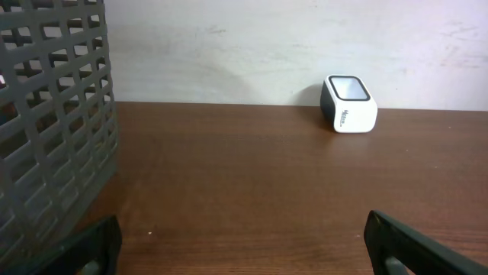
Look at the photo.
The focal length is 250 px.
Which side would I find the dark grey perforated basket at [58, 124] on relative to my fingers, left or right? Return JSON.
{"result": "left"}
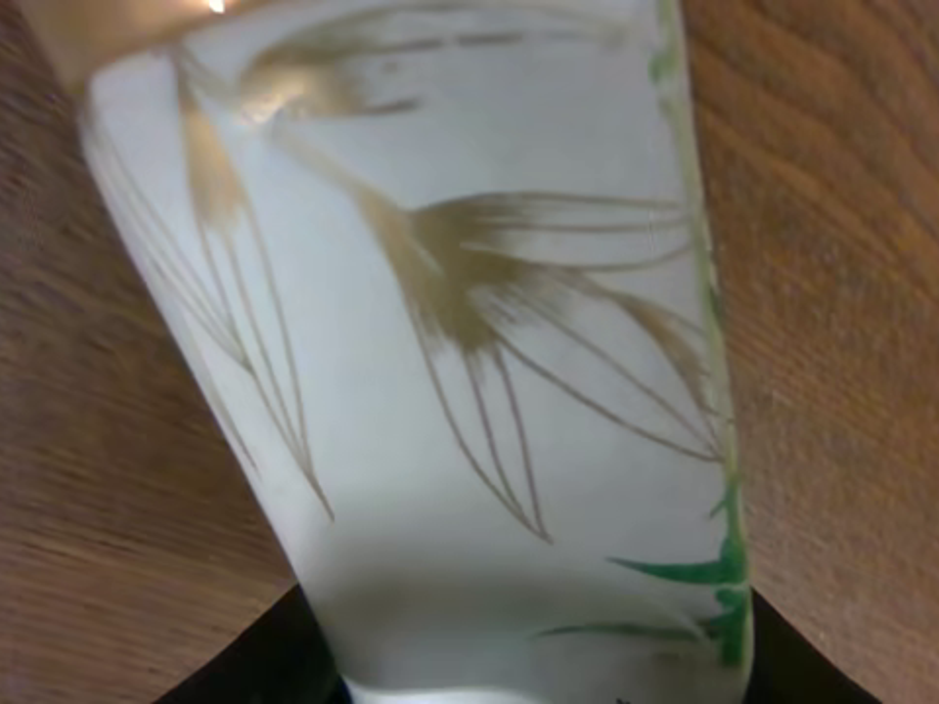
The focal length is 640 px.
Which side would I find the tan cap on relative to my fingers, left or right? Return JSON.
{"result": "left"}
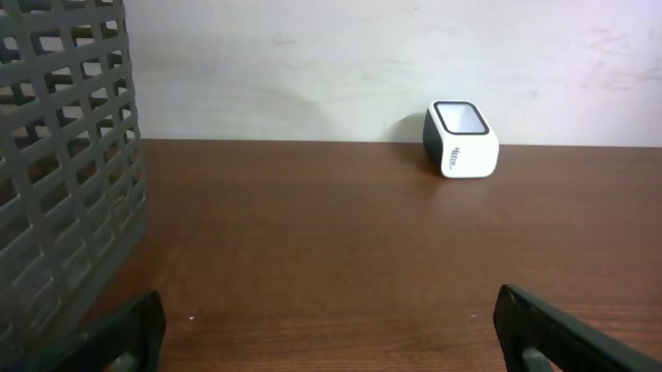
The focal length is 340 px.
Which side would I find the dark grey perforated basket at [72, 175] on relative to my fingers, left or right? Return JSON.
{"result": "left"}
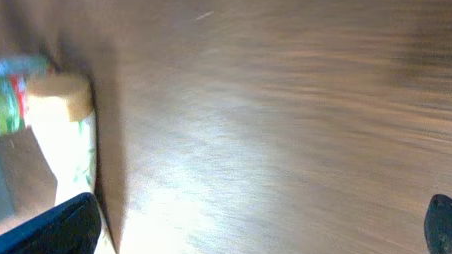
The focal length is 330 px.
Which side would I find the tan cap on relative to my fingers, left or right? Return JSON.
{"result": "left"}
